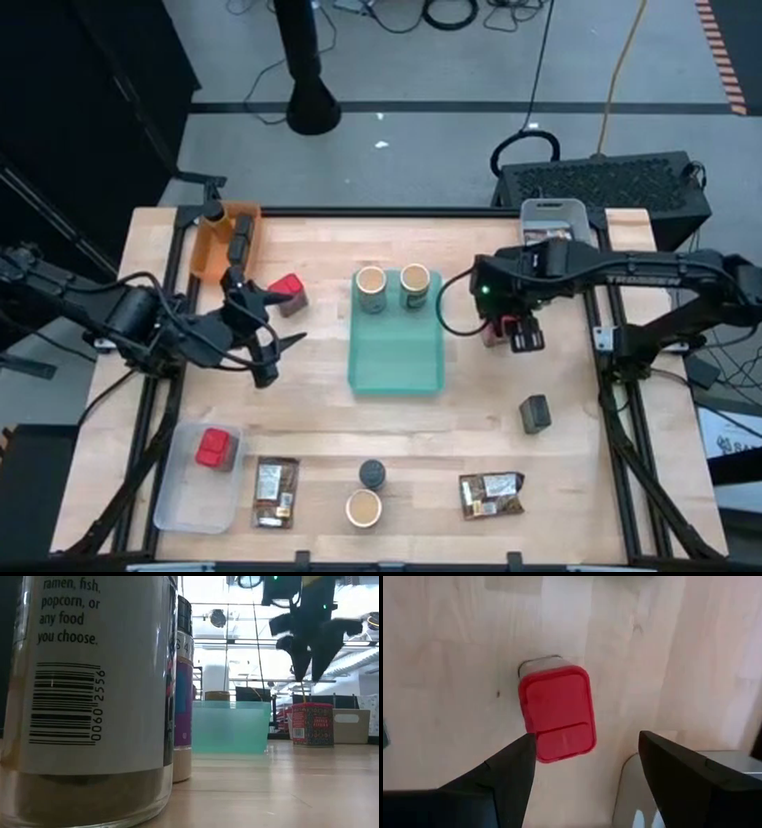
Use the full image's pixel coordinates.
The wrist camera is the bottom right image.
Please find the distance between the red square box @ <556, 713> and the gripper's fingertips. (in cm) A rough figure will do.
approximately 5 centimetres
